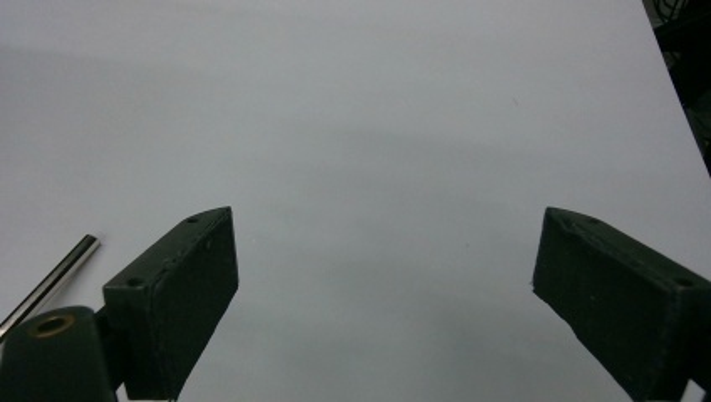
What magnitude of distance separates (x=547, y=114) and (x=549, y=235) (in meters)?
0.117

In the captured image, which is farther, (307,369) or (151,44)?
(151,44)

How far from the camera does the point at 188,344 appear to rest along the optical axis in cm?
7.0

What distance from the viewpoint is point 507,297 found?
0.429 ft

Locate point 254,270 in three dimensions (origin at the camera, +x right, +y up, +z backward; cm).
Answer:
(-3.8, -2.6, -13.6)

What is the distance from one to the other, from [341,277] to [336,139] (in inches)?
2.71

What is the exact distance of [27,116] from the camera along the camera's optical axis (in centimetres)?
18.2

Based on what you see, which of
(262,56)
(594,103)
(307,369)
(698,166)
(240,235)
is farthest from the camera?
(262,56)

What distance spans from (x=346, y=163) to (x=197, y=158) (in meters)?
0.069

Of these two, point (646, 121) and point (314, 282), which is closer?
point (314, 282)

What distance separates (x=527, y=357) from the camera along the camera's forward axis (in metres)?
0.119

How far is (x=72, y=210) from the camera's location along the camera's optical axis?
5.95 inches

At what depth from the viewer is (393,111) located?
18.4 centimetres

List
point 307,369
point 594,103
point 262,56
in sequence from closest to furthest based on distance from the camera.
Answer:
1. point 307,369
2. point 594,103
3. point 262,56

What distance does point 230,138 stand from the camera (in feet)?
0.571

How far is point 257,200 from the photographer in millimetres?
154

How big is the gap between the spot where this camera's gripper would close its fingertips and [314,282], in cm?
4.0

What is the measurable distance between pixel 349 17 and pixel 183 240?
0.668 feet

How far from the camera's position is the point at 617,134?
176mm

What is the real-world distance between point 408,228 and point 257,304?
6.4cm

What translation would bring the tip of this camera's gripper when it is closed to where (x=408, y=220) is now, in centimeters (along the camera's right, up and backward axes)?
(1.3, -0.1, -3.6)

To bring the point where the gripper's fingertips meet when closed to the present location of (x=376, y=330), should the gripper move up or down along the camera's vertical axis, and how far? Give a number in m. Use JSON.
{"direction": "down", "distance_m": 0.038}

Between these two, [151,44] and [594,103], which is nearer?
[594,103]

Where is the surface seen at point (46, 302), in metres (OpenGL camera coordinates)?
(-0.111, -0.037, -0.130)

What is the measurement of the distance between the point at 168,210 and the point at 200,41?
0.400 ft

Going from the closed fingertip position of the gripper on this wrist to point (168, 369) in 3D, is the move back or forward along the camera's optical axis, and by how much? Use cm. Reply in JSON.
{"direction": "back", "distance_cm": 4.9}

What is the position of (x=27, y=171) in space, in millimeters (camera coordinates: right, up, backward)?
(-147, 13, -162)
